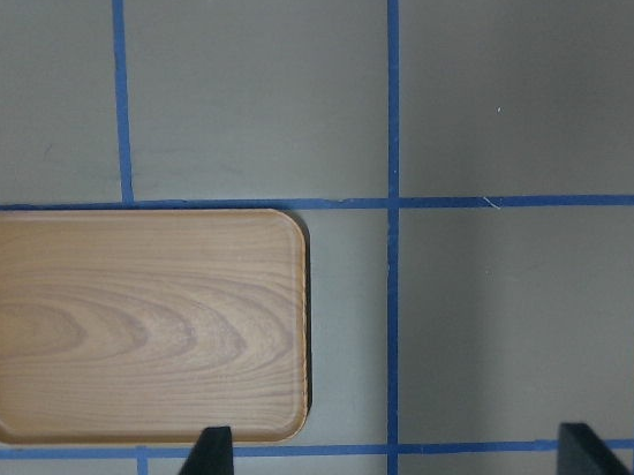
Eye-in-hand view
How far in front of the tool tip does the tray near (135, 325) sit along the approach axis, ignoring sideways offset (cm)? 33.5 cm
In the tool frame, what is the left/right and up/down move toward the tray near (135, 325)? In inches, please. left: 8.5 in / down: 2.2 in
